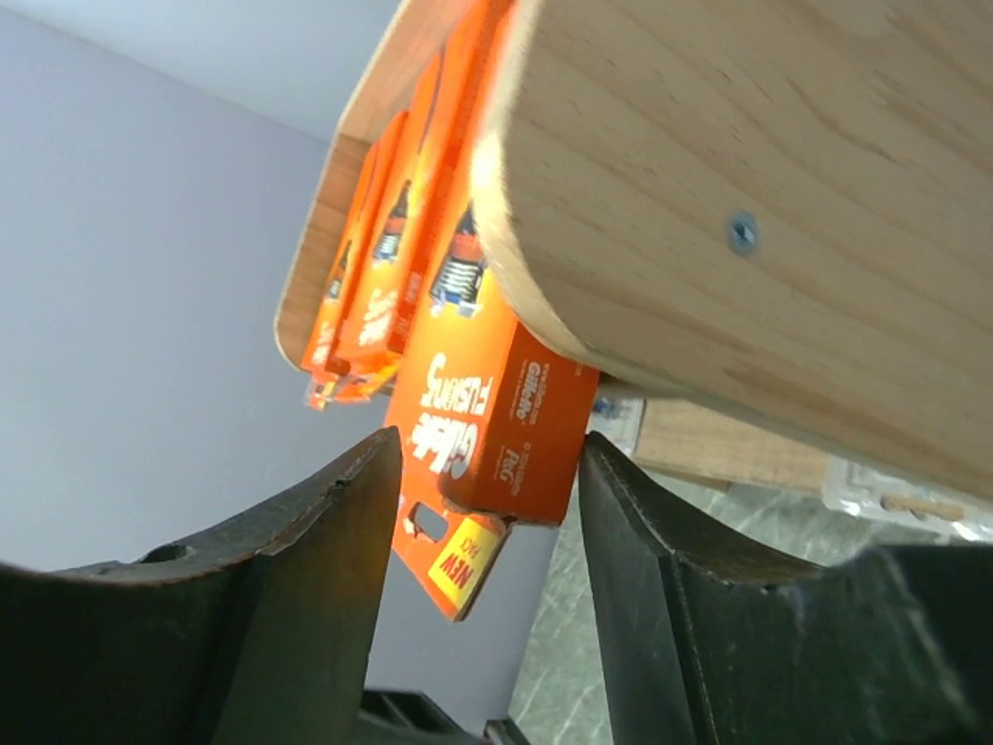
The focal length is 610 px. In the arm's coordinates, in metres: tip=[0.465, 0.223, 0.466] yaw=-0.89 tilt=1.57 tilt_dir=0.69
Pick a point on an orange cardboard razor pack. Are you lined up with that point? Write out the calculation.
Orange cardboard razor pack: pixel (377, 326)
Where the gripper would land if it went straight down: (486, 444)
Gap right in the image ≈ -0.096 m
Gap up in the image ≈ 0.112 m
Image right, in the arm's axes = (cos(yaw), sin(yaw)) = (cos(-0.89), sin(-0.89)) = (0.629, -0.777)
Image up, in the arm's axes = (-sin(yaw), cos(yaw)) = (0.777, 0.629)
Move = gap right · image right + gap up · image up = -0.096 · (0.629, -0.777) + 0.112 · (0.777, 0.629) = (0.027, 0.145) m
Target = tip + move = (0.465, 0.223) + (0.027, 0.145) = (0.492, 0.368) m
Distance to move = √(0.027² + 0.145²) = 0.147 m
Lined up (within 0.02 m)? 0.147 ≥ 0.02, so no
